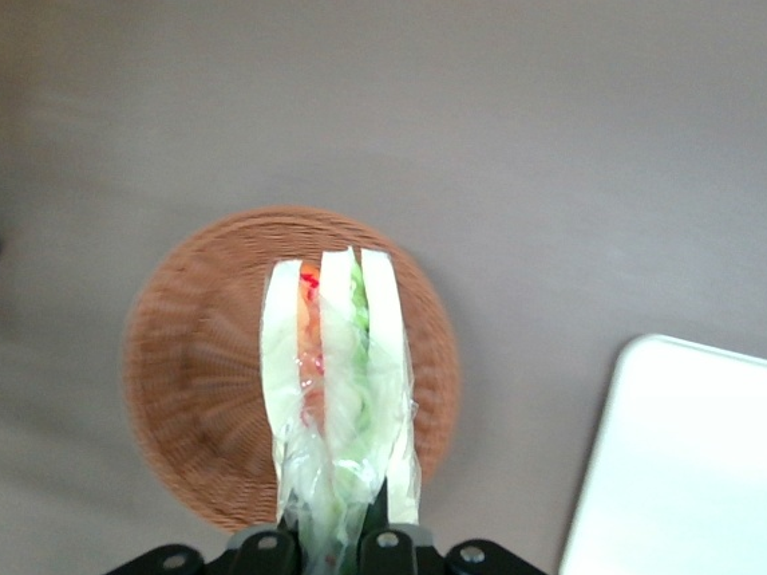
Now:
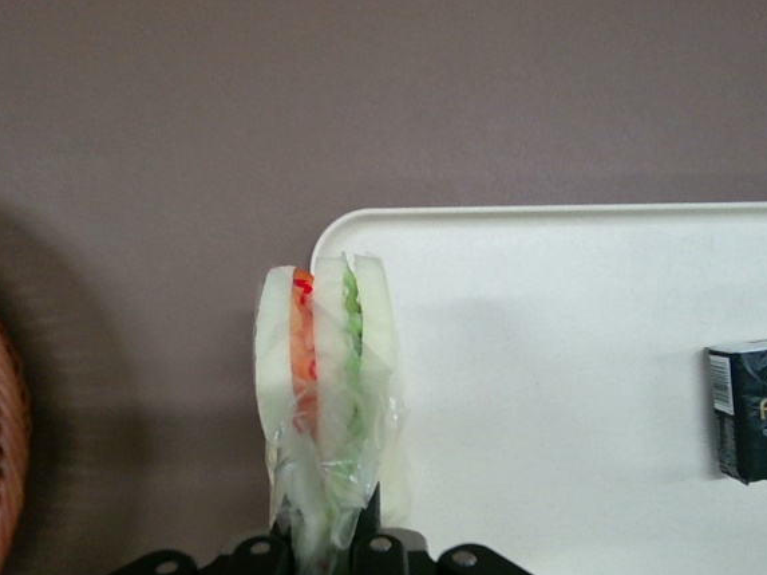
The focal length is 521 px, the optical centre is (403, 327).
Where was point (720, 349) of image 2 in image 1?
out of view
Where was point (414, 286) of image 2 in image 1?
[678, 385]
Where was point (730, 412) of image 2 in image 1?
out of view
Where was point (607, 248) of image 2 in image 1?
out of view
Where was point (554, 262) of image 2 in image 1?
out of view
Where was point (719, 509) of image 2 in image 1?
out of view
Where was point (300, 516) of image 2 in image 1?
on the gripper
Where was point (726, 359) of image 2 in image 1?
out of view
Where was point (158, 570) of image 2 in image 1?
on the gripper
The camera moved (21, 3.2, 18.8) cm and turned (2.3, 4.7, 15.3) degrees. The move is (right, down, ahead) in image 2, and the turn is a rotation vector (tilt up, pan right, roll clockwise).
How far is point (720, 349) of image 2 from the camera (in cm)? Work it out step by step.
Same point in image 1: out of view, so can't triangulate
Estimated depth ≈ 28.9 cm
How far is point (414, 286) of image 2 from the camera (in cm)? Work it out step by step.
Same point in image 1: (678, 385)
Lens distortion: small
Corrected for the turn = (678, 385) rotated by (-2.3, -4.7, -15.3) degrees = (634, 337)
Shift in x = 634 - 414 = 220 px
Pixels from centre = 634 - 403 = 231 px
Depth = (focal length × move right - pixels from centre × move ahead) / shift = (521 × 21 - 231 × 18.8) / 220 = (10941 - 4342.8) / 220 = 6598.2 / 220 = 30.0 cm
